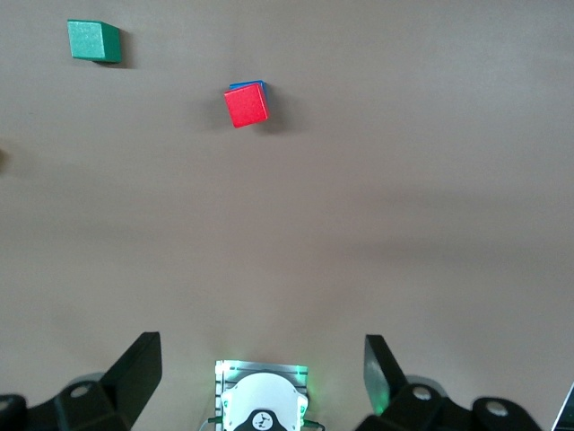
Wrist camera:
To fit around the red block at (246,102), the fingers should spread 52 millimeters.
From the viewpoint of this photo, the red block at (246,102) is 470 millimeters away.
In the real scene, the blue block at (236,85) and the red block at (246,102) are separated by 56 millimeters, point to point.
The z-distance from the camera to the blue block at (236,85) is 506 millimeters.
